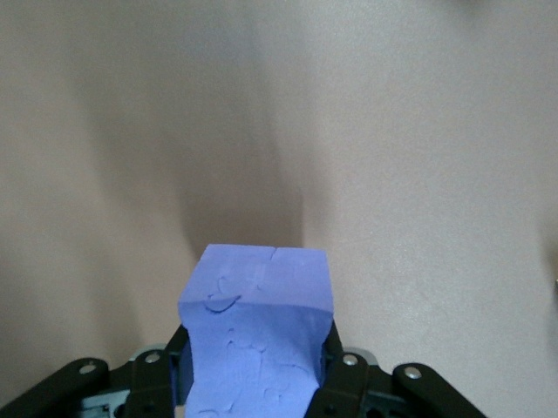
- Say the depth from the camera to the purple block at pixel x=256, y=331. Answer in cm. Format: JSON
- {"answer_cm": 12.4}
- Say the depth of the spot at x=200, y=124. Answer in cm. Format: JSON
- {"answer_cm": 20.9}
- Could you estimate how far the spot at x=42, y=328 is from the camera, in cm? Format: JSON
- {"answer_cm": 24.9}
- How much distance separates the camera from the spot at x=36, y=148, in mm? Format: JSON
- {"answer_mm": 223}
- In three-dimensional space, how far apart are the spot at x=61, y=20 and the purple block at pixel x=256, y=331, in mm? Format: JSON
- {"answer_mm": 221}
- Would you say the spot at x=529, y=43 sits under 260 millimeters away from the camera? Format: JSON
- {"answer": true}
